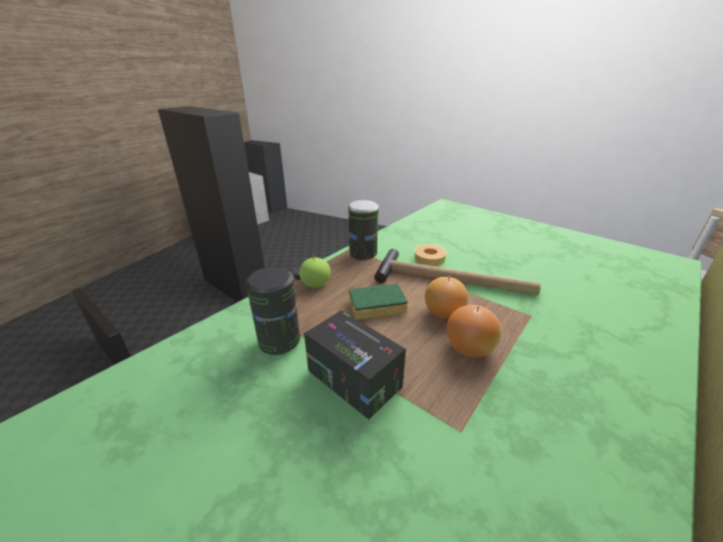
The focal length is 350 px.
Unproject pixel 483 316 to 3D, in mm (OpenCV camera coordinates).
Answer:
(175, 65, 498)

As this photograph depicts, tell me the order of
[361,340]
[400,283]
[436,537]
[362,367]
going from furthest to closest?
[400,283] → [361,340] → [362,367] → [436,537]

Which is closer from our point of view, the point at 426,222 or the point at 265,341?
the point at 265,341

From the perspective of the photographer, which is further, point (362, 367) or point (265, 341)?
point (265, 341)

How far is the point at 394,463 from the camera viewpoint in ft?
1.27

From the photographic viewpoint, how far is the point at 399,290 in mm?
637

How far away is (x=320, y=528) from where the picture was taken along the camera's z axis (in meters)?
0.33

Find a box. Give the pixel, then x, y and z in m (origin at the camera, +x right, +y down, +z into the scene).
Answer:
[355, 362], at (-0.007, 0.111, 0.420)

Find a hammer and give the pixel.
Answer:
(462,276)

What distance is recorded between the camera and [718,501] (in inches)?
13.78

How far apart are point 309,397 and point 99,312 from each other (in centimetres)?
156.1

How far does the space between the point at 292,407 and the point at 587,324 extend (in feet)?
1.66

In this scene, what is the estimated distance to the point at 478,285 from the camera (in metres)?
0.69

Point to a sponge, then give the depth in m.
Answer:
(378,301), 0.608 m

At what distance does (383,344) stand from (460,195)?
8.516 ft

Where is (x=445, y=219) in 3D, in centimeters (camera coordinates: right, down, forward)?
(24.1, -15.0, 100.1)

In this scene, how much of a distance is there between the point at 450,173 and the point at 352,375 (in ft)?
8.61

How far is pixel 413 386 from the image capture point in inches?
18.91

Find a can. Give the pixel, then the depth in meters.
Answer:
[274, 310], 0.486 meters

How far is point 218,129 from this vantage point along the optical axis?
1.68 m

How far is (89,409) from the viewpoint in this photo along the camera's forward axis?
45.0cm
